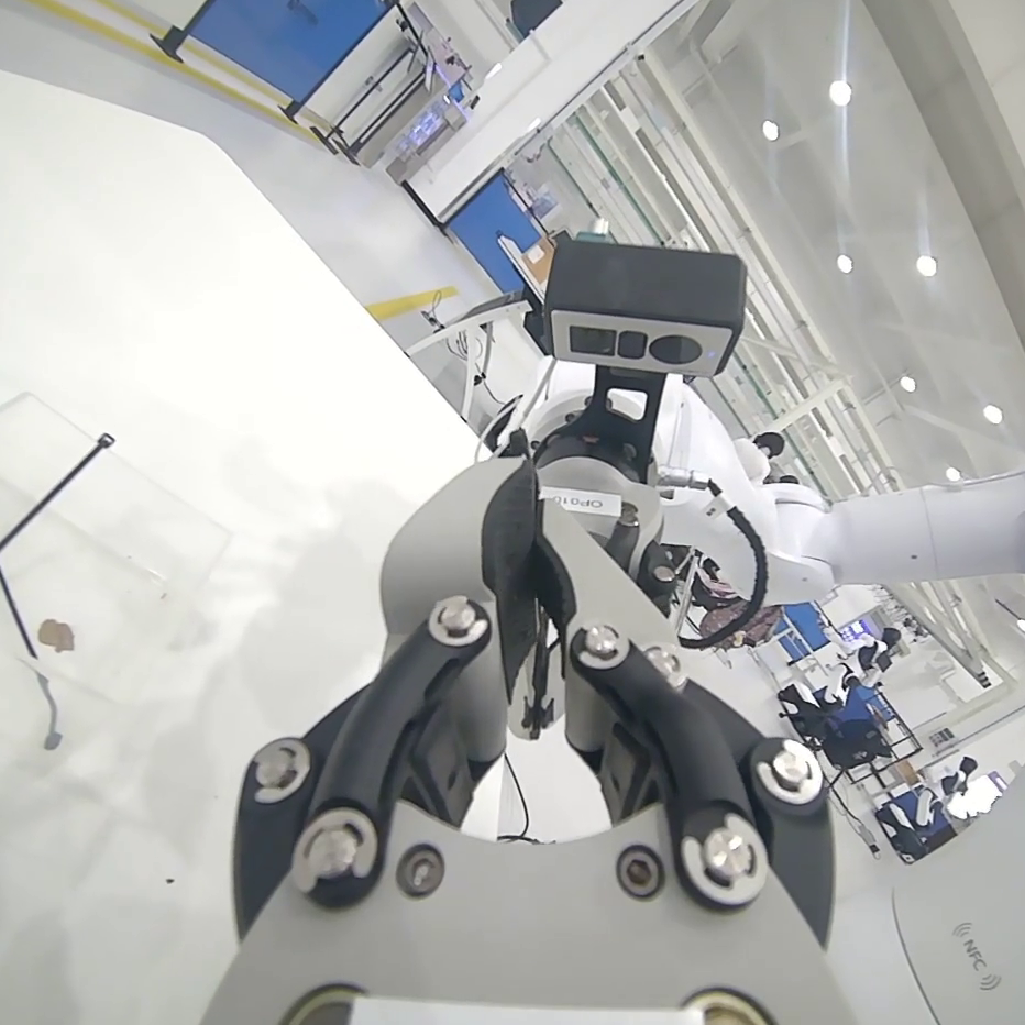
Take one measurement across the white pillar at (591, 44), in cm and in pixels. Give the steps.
Actual size ~ 59.0 cm
Endpoints: (561, 8), (614, 71)
Size in pixels = sqrt((614 - 561)**2 + (71 - 8)**2) = 82 px
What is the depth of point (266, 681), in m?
0.24
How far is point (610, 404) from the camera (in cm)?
25.7
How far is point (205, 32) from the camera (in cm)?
251.2
